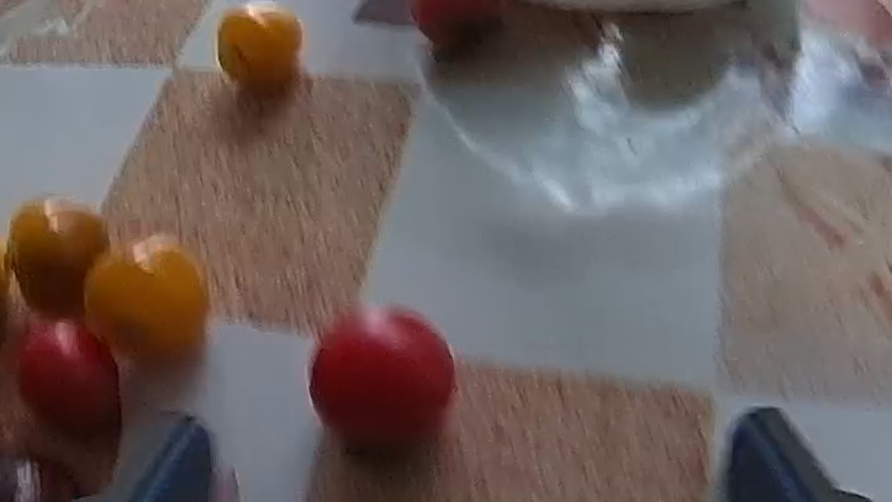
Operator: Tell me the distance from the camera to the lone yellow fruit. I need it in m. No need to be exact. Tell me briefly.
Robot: It's about 0.16 m away.
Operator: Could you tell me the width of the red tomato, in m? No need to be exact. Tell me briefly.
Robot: It measures about 0.02 m.
